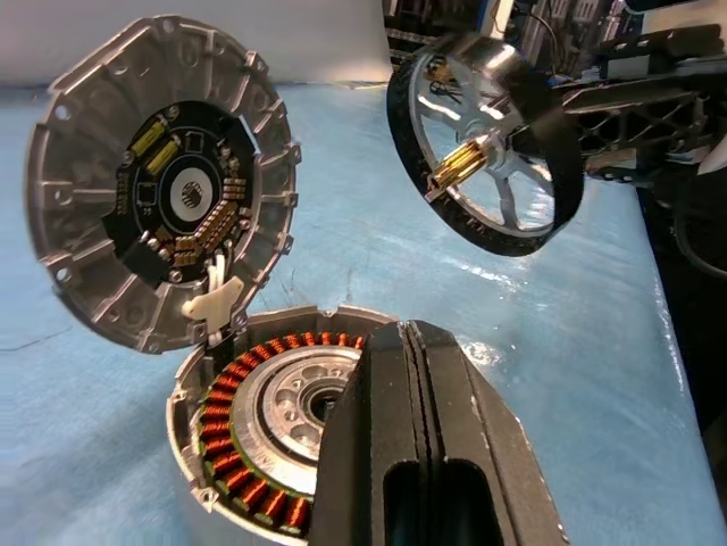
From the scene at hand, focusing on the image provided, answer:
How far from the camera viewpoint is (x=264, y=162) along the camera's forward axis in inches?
5.92

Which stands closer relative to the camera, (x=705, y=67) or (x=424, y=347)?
(x=424, y=347)

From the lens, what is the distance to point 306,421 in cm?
12.7

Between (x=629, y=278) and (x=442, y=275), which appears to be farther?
(x=629, y=278)

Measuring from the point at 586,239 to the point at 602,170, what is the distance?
0.756ft

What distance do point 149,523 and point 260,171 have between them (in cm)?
11.0

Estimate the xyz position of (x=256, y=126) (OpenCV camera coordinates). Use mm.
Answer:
(-35, -48, 143)

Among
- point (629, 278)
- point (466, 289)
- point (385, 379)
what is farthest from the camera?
point (629, 278)

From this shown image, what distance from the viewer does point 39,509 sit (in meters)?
0.121

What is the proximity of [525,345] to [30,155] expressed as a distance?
0.216m

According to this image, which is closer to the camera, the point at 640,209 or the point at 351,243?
the point at 351,243

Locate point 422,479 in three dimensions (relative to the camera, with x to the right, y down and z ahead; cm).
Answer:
(0.8, 2.8, 6.2)

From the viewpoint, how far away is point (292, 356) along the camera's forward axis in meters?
0.151

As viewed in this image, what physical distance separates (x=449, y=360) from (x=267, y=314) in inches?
3.75

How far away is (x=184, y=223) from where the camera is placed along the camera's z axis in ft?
0.430

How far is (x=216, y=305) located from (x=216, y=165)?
4.3 centimetres

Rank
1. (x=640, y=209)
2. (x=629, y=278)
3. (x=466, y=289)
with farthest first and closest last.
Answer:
(x=640, y=209)
(x=629, y=278)
(x=466, y=289)

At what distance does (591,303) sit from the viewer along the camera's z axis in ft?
0.937

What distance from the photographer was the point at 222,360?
14.9cm

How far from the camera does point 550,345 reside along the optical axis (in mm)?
236

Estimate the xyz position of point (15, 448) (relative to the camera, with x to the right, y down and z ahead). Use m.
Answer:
(-0.107, 0.052, 0.134)

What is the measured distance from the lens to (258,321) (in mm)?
159

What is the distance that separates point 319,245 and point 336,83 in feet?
2.386
